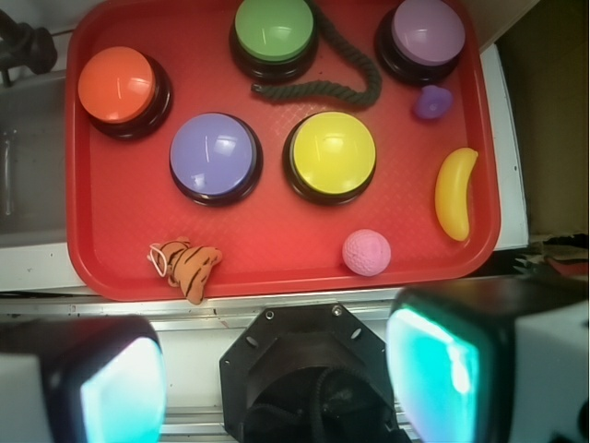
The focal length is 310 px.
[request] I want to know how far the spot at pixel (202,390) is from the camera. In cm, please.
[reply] Maybe 27.9 cm.
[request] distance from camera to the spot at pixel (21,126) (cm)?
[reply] The depth is 29.8 cm.
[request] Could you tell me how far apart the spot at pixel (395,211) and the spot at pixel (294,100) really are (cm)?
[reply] roughly 14.5 cm
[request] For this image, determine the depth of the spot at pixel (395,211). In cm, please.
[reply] Somewhere near 29.0 cm.
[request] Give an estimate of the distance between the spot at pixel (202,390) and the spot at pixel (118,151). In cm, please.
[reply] About 24.1 cm.
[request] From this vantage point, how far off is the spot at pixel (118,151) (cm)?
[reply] About 28.7 cm.
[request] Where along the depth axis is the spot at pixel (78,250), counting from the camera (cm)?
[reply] Estimated at 26.6 cm.
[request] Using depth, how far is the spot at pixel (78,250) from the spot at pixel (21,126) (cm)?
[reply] Best guess: 16.1 cm.
